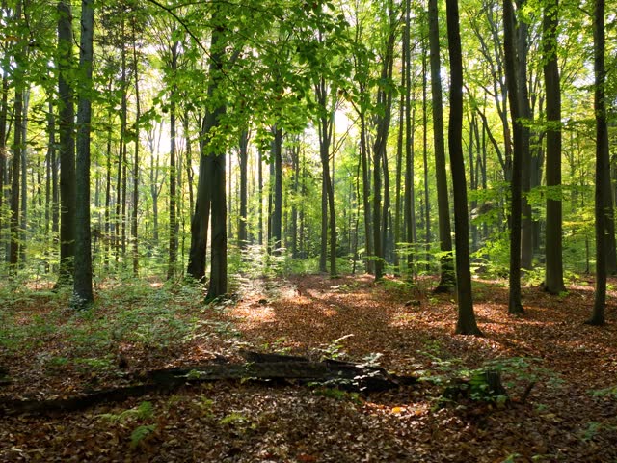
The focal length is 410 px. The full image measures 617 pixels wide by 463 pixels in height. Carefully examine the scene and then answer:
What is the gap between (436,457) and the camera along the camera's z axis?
12.9 feet

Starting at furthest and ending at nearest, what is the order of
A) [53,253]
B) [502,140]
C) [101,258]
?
[502,140] > [101,258] > [53,253]

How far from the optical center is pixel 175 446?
4.10m

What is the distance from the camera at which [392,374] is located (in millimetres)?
5825

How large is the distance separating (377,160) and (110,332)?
42.6 ft

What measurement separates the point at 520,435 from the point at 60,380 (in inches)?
226

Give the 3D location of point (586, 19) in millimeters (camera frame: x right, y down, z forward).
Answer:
(9569, -7283, 14362)

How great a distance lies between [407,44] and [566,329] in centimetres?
1202

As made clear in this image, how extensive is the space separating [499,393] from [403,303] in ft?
24.2

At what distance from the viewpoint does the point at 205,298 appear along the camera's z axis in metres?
11.9

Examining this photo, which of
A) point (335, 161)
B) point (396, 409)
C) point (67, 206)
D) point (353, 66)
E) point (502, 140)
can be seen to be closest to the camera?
point (396, 409)

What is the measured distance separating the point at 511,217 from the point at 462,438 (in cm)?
628

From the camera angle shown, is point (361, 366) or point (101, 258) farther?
point (101, 258)

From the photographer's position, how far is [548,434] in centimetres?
415

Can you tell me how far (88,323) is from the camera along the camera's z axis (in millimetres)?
8977

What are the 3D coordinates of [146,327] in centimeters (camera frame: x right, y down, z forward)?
(-316, 186, 797)

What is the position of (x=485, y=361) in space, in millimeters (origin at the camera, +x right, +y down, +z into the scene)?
(2713, 1989, 6378)

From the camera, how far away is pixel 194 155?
1173 inches

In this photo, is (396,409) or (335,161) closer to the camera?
(396,409)

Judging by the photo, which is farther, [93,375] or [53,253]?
[53,253]

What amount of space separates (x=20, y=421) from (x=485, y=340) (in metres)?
7.16

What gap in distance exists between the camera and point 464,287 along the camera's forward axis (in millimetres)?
8004

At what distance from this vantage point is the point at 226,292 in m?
12.3
